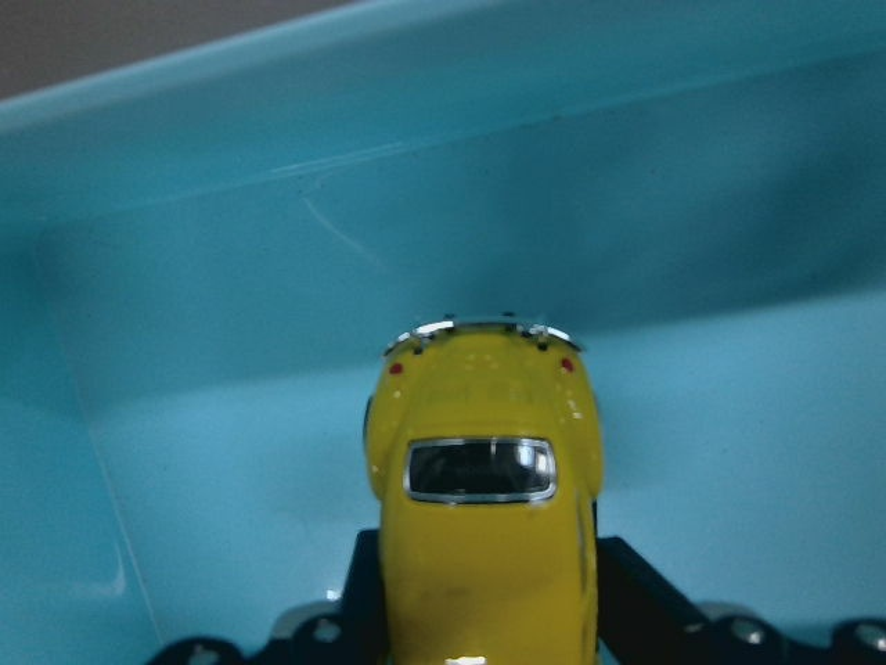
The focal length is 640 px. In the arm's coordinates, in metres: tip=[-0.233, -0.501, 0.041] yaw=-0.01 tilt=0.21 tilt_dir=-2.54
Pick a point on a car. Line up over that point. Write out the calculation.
Car: at (485, 446)
Where the gripper would land: (506, 498)
Error right in the image: about 0.001 m
Error up in the image: about 0.043 m
Image right, in the arm's axes = (cos(yaw), sin(yaw)) = (cos(-0.01), sin(-0.01)) = (1.000, -0.010)
Image up, in the arm's axes = (-sin(yaw), cos(yaw)) = (0.010, 1.000)
Move = error right * image right + error up * image up = 0.001 * (1.000, -0.010) + 0.043 * (0.010, 1.000) = (0.001, 0.043) m
Target = tip + move = (-0.233, -0.501) + (0.001, 0.043) = (-0.232, -0.458) m
Distance to move = sqrt(0.001^2 + 0.043^2) = 0.043 m
Lined up to begin with (within 0.02 m)? 0.043 >= 0.02, so no
